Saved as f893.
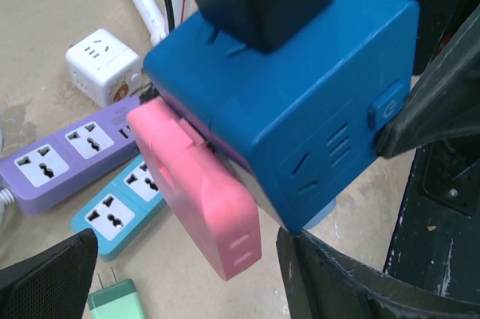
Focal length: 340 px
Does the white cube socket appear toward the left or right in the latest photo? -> left
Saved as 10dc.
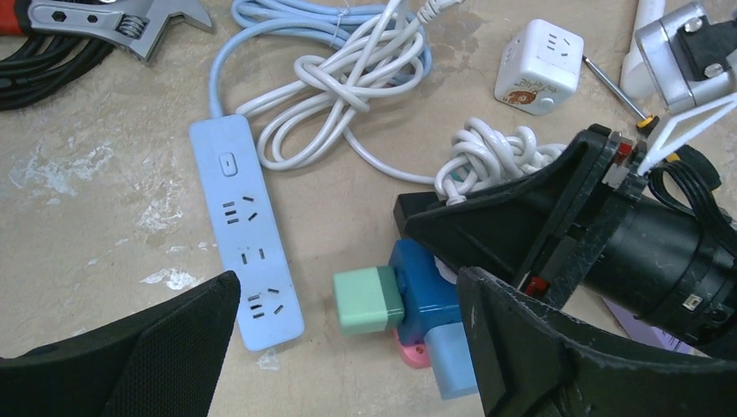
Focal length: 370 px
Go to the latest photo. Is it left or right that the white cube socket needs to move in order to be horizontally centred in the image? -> left
